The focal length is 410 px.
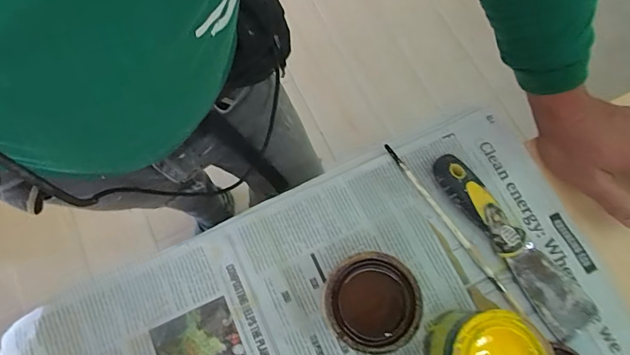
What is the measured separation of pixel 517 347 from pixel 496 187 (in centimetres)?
16.2

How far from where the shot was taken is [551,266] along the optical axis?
1.244ft

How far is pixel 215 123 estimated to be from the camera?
51.5cm

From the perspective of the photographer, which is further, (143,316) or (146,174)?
(146,174)

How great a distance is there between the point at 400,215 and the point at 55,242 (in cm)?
114.5

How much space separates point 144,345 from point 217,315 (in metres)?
0.067

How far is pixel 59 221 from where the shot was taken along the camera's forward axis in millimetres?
1196

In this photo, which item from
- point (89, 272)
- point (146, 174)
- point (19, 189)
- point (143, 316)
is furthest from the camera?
point (89, 272)

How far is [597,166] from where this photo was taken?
14.66 inches

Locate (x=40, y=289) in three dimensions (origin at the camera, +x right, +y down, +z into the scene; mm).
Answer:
(-750, 305, 1116)

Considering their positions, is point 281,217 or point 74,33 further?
point 281,217

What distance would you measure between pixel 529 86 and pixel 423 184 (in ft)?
0.421

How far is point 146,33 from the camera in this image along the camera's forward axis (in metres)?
0.231

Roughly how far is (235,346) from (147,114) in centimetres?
21.1

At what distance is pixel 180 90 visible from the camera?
12.09 inches

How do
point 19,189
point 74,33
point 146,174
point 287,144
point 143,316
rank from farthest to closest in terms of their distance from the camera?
point 287,144 > point 146,174 > point 19,189 > point 143,316 > point 74,33

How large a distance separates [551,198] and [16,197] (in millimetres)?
542

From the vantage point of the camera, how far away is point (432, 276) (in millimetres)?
382

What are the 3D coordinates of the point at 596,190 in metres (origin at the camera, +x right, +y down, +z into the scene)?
(0.257, 0.011, 0.378)

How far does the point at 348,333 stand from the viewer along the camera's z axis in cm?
29.8

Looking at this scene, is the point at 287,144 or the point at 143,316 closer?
the point at 143,316

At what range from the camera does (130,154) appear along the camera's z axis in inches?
13.70

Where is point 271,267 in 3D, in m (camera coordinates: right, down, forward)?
(-0.040, 0.083, 0.378)
